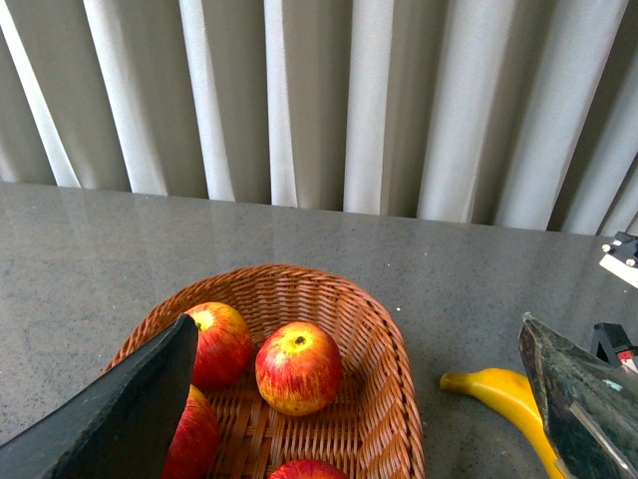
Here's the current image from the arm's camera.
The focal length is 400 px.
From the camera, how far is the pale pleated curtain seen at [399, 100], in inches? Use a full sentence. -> Along the camera's viewing axis, the pale pleated curtain seen at [399, 100] is 22.2 inches out.
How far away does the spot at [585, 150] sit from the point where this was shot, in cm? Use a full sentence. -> The depth of the spot at [585, 150] is 58.8 centimeters.
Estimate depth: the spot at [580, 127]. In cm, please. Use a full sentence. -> The z-distance from the camera to the spot at [580, 127] is 54.5 centimeters.
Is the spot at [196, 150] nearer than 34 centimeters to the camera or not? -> no
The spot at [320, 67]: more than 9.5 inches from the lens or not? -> yes
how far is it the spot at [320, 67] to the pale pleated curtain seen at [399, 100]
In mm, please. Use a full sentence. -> Measured point to point, the spot at [320, 67] and the pale pleated curtain seen at [399, 100] are 122 millimeters apart.
